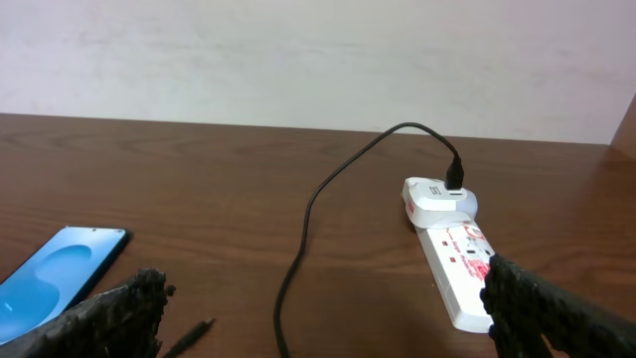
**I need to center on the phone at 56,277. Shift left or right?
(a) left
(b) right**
a

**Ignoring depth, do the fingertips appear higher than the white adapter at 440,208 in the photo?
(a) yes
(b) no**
b

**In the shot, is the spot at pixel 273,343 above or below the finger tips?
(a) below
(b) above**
a

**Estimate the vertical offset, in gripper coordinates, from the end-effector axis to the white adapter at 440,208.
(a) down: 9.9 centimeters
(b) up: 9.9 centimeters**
a

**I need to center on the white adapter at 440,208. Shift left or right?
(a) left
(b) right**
b

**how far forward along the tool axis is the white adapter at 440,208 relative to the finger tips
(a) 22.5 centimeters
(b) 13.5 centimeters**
a

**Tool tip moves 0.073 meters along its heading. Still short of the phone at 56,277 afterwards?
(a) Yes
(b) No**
a

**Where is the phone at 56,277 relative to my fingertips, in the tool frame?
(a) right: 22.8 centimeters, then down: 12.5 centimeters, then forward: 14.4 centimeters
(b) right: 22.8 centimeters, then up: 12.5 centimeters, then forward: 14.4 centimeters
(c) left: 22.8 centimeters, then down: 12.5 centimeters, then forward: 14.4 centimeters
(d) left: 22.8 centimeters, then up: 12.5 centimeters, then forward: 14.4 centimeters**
c

